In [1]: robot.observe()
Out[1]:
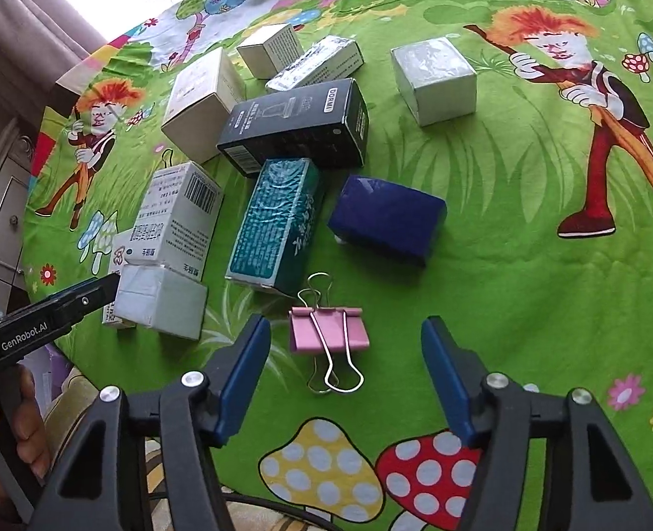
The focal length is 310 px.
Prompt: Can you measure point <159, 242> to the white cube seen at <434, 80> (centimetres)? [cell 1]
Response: 17.7 cm

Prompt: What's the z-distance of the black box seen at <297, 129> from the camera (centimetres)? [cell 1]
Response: 14.5 cm

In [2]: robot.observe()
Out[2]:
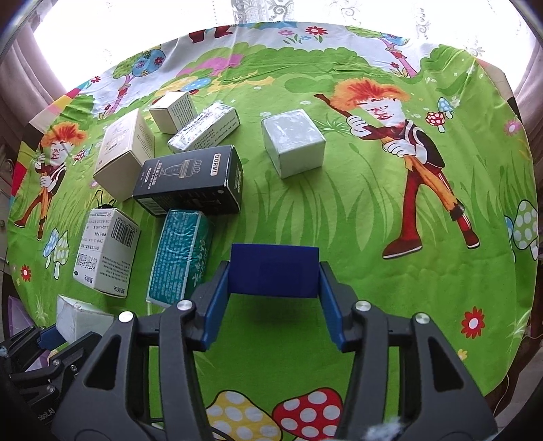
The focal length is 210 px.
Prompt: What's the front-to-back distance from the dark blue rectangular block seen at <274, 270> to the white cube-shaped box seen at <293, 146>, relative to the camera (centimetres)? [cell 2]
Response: 4.5 cm

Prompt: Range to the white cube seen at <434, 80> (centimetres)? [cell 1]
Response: 13.6 cm

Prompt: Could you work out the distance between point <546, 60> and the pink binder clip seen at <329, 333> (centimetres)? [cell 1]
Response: 25.2 cm

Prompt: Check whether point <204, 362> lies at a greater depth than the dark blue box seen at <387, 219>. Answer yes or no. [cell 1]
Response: yes

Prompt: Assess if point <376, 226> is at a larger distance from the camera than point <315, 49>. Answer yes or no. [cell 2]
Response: no

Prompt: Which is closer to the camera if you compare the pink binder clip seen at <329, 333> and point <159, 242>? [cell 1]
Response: the pink binder clip seen at <329, 333>

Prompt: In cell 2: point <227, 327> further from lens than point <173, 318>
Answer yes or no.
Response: yes

